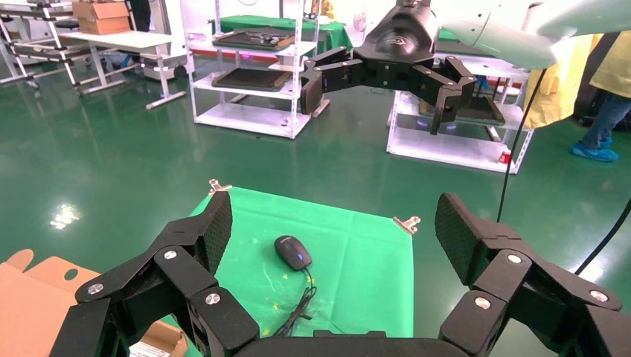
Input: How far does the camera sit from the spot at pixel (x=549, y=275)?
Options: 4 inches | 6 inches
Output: 4 inches
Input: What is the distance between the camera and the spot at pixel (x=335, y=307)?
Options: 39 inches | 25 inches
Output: 25 inches
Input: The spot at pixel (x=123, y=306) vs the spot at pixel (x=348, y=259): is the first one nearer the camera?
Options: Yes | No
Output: Yes
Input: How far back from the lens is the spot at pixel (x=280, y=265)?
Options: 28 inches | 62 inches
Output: 28 inches
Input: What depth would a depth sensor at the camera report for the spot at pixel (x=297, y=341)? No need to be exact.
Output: 3 inches
